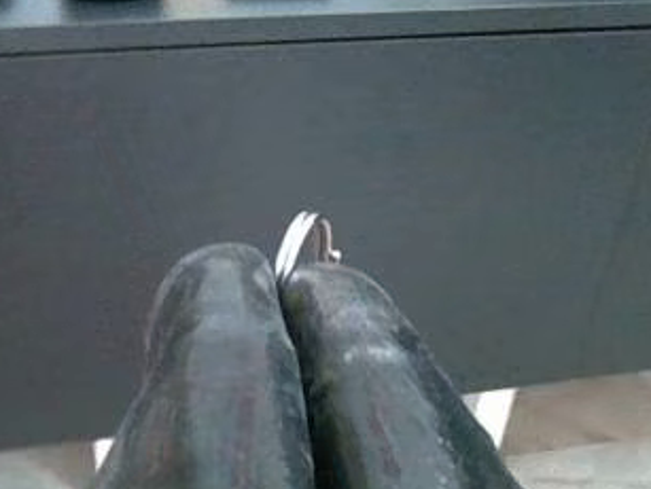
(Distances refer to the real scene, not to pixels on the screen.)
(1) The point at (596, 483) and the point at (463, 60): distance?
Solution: 687 millimetres
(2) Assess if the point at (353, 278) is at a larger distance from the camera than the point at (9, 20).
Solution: No
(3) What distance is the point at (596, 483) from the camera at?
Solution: 1085 millimetres
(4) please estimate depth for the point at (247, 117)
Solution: 570 millimetres
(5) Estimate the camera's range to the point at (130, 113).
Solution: 546 millimetres
